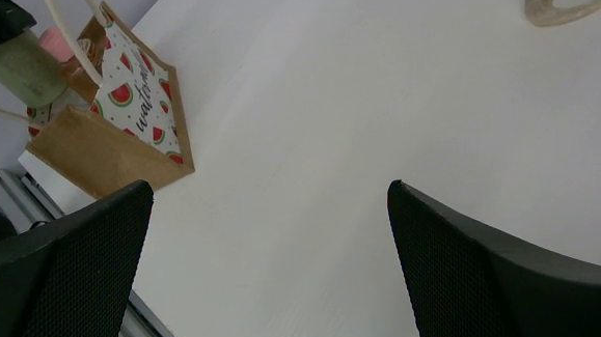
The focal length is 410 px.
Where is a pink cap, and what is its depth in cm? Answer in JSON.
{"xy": [56, 46], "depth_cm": 46.3}
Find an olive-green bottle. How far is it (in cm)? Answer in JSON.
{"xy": [16, 65], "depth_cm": 42.8}
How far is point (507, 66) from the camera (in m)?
0.43
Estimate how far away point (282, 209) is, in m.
0.46
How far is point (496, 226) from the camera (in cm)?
36.0
